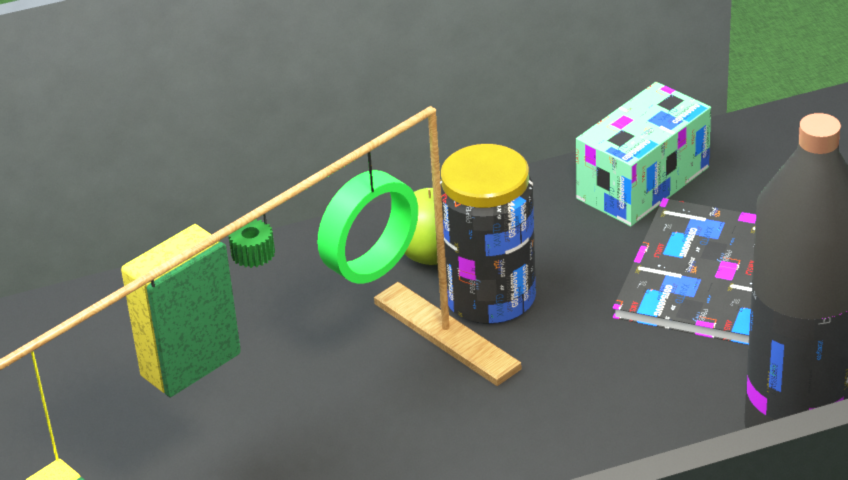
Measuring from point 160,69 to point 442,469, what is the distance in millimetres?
694

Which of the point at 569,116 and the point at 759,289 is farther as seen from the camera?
the point at 569,116

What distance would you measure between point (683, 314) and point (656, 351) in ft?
0.148

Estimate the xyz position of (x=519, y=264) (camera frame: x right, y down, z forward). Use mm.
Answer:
(85, 22, 1852)

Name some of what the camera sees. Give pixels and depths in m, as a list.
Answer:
- jar [488,233]: 1.817 m
- gear [252,244]: 1.620 m

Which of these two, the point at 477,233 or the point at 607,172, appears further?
the point at 607,172

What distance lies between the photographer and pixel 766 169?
2044 mm

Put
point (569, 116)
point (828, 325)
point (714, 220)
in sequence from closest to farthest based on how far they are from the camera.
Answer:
point (828, 325)
point (714, 220)
point (569, 116)

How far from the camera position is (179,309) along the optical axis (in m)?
1.612

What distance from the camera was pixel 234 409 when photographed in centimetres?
182.1

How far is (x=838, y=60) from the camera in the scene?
11.300ft

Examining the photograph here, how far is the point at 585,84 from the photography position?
2.459 meters

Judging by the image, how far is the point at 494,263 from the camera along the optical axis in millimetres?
1838

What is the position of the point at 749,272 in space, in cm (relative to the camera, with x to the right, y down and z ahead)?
(29.7, 3.0, 190.7)

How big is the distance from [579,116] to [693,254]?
58.0 centimetres

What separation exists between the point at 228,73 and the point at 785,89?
1365mm

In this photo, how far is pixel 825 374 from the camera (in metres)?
1.678

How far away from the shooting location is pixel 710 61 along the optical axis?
2502 mm
